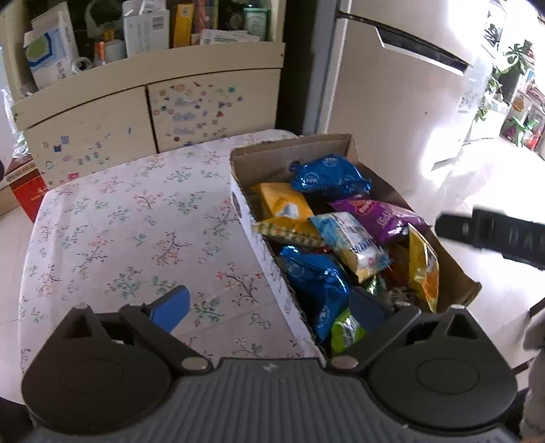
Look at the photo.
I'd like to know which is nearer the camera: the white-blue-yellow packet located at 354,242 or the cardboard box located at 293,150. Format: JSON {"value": "white-blue-yellow packet"}
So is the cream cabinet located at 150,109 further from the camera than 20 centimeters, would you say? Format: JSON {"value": true}
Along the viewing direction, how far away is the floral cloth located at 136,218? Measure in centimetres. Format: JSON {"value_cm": 33.9}
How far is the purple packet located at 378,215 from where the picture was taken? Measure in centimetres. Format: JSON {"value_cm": 26.7}
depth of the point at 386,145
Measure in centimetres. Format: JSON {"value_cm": 59.9}
